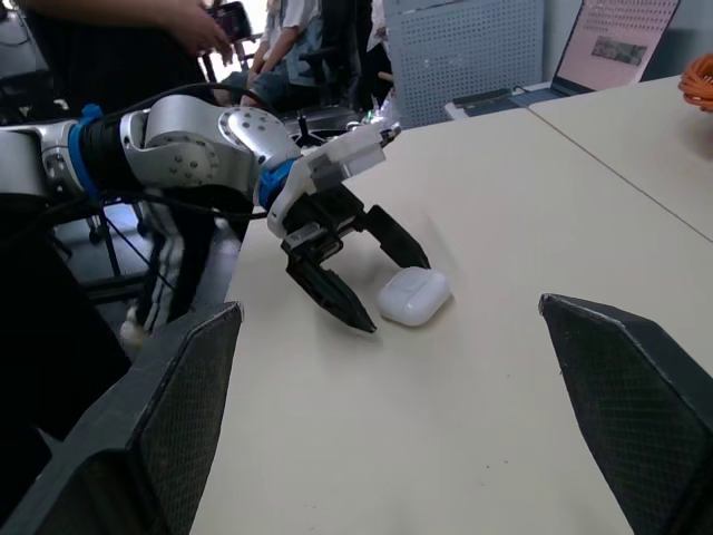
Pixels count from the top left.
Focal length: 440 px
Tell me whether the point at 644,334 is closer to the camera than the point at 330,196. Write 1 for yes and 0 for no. 1
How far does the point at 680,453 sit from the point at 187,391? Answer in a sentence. The estimated distance from the point at 680,453 to the point at 187,391 is 7.5 cm.
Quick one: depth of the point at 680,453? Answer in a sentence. The point at 680,453 has a depth from the camera of 6.1 cm.
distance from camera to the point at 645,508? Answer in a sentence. Measured from the camera, the point at 645,508 is 6.8 cm away.
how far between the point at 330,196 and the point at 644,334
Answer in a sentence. The distance from the point at 330,196 to the point at 644,334 is 25.7 cm.
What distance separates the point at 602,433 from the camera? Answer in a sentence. In camera coordinates, the point at 602,433 has a depth of 8.0 cm.
